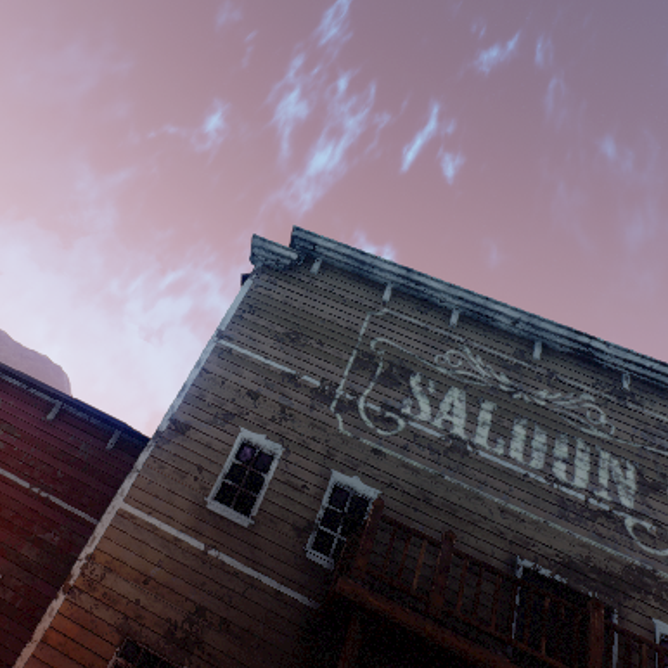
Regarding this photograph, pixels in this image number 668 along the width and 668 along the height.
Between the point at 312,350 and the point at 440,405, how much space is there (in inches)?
119

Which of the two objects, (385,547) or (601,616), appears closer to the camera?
(601,616)

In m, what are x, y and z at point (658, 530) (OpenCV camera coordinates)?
(6.13, 3.68, 12.24)

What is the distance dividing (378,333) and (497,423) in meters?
3.17

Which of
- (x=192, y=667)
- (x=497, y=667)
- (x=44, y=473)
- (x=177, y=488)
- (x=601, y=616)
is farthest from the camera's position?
(x=44, y=473)

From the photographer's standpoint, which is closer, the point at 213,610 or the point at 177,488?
the point at 213,610

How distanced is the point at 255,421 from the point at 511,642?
5.92 m

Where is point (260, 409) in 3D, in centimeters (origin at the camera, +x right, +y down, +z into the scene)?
(-161, 156, 1191)

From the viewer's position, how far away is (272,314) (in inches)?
523

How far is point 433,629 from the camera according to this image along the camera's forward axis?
7.31 m

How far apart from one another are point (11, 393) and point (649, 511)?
1482 cm

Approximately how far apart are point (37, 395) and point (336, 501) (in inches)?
355

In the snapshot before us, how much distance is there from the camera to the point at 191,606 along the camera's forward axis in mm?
9778

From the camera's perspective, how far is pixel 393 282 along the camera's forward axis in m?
14.4

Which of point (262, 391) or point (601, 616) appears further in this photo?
point (262, 391)

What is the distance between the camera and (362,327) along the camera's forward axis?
13.6 meters

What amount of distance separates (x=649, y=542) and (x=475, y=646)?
21.0 feet

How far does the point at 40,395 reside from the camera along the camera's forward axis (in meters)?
14.0

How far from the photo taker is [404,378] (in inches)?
513

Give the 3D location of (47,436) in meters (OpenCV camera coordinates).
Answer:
(-7.25, 2.60, 13.53)

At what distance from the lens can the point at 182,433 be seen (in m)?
11.3

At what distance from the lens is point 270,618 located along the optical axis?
9.95m

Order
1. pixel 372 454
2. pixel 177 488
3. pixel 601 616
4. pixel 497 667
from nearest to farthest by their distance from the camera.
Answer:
pixel 497 667 < pixel 601 616 < pixel 177 488 < pixel 372 454
